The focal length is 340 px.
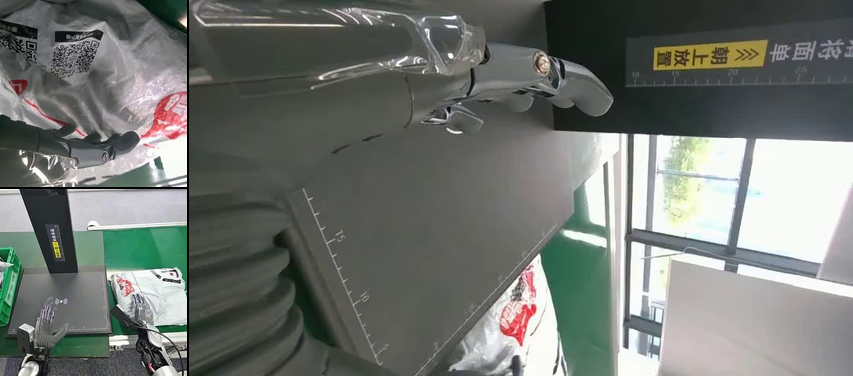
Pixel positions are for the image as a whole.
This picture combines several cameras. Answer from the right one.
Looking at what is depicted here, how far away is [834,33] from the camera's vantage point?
0.788 feet

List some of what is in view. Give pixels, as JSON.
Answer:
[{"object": "yellow strip", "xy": [709, 55]}]

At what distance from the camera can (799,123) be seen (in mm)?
264

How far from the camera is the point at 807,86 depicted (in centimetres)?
25.6

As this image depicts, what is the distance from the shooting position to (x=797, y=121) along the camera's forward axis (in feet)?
0.87

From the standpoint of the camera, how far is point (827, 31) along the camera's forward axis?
0.792ft
